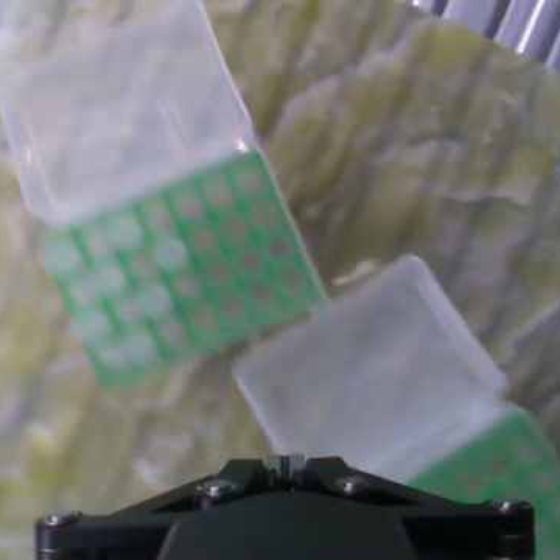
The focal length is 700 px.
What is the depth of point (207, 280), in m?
0.35
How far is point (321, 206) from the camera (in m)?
0.49
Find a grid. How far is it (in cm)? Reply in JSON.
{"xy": [181, 271], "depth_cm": 35.2}
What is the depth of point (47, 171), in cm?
48.6
